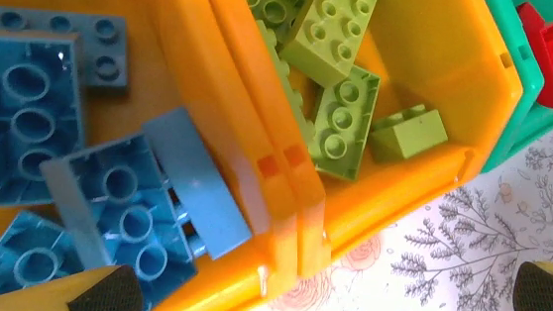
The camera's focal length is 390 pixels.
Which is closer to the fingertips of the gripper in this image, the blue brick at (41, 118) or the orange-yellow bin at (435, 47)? the blue brick
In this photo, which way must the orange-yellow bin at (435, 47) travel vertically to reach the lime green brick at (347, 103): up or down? down
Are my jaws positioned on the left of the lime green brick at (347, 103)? yes
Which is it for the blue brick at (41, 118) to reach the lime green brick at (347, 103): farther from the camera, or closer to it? farther
